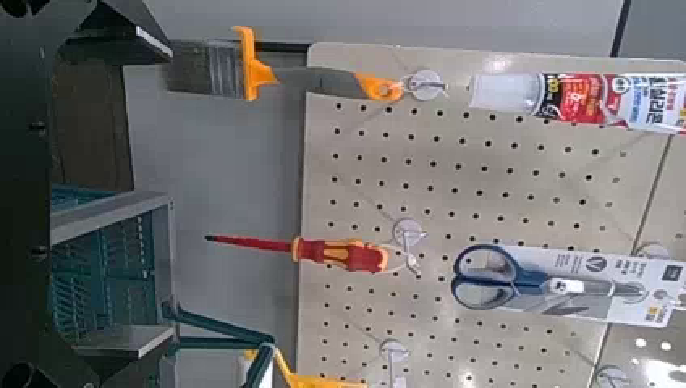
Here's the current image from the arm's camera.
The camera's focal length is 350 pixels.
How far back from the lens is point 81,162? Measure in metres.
Roughly 0.484 m from the viewpoint.
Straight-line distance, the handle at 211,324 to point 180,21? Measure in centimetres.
Just about 36.8 cm.
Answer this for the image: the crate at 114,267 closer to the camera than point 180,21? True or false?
true
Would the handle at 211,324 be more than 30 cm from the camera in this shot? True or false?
true
